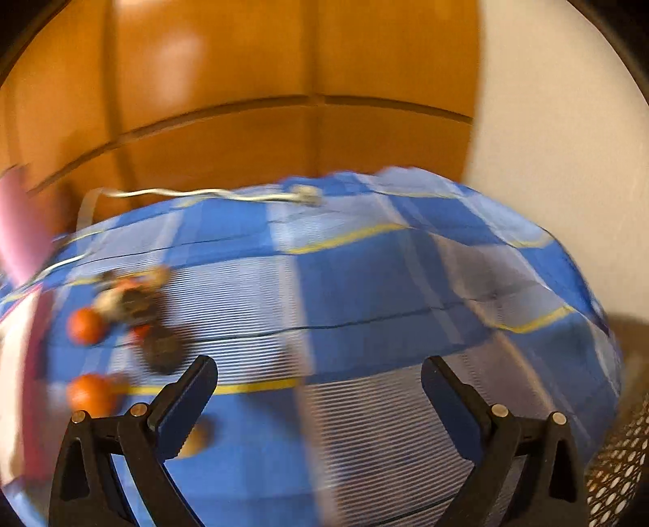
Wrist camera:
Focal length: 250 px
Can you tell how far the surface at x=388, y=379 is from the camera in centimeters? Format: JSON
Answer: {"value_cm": 16.8}
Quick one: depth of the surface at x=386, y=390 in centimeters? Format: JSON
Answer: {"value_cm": 16.2}
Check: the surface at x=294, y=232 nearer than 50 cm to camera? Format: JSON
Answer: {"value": true}
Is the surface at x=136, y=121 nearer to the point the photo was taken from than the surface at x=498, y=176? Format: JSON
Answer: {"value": true}
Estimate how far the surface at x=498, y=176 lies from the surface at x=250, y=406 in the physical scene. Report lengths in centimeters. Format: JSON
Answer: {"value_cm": 62.4}
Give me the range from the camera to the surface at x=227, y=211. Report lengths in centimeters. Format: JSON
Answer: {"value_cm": 32.8}
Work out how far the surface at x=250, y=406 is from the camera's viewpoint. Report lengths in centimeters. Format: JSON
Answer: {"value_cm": 15.2}
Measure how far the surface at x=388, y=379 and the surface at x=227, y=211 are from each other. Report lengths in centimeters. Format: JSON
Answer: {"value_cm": 29.7}
